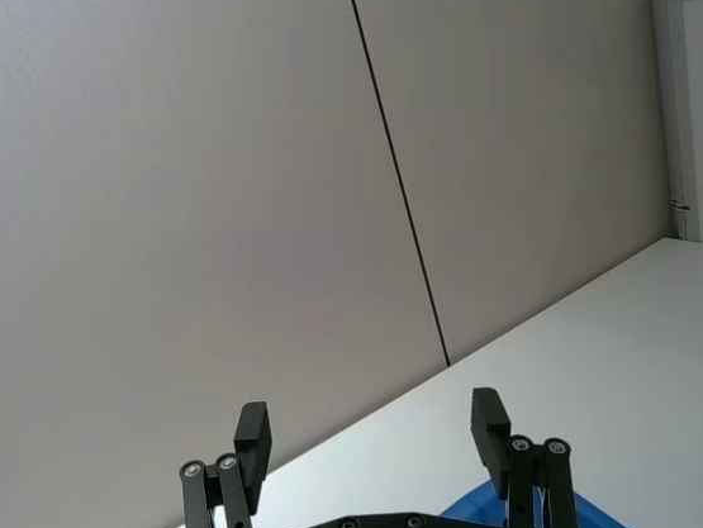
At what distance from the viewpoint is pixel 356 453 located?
50.8 cm

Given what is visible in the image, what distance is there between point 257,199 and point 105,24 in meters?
0.19

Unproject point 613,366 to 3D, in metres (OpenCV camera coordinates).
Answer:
(0.272, 0.106, 0.523)

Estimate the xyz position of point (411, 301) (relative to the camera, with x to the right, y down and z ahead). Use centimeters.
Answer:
(6.7, 4.3, 57.0)

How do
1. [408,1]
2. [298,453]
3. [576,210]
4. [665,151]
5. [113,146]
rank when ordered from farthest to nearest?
1. [665,151]
2. [576,210]
3. [298,453]
4. [408,1]
5. [113,146]

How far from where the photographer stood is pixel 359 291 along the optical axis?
0.54 metres

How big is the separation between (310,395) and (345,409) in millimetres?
47

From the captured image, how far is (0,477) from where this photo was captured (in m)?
0.41

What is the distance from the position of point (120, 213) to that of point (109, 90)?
0.331 ft

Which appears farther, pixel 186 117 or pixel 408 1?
pixel 408 1

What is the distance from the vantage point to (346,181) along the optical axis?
1.665 ft

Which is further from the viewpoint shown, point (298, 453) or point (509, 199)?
point (509, 199)

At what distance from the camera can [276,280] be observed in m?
0.49

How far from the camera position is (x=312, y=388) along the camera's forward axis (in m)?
0.53

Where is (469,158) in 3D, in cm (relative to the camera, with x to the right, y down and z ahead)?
(13.5, -12.1, 57.0)

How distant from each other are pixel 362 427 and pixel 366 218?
0.22 metres

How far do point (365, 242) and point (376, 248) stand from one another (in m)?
0.02

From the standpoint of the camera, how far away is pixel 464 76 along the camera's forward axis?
0.55m

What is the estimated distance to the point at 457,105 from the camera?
54.9cm

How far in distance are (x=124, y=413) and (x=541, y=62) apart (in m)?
0.59

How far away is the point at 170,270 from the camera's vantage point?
445 millimetres

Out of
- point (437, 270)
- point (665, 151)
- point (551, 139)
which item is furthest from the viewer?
point (665, 151)
